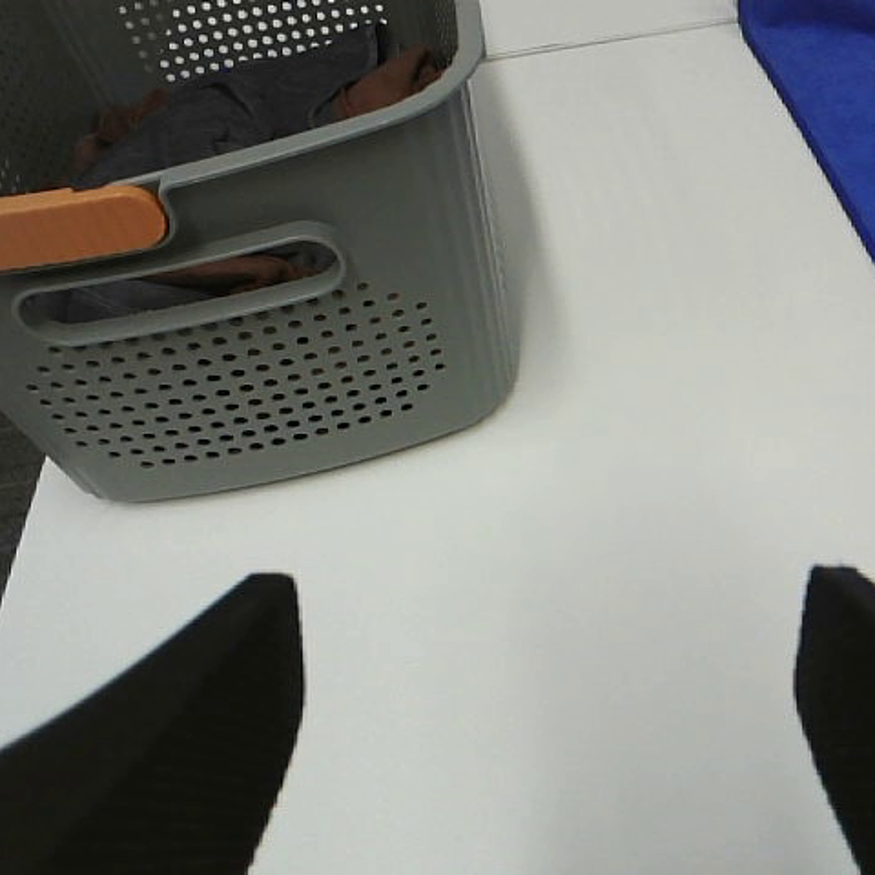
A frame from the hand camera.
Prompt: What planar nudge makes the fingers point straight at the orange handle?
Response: 15.9 centimetres to the left; 1.8 centimetres up

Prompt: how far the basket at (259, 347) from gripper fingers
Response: 28.6 centimetres

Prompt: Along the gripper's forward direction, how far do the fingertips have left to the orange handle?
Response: 20.2 centimetres

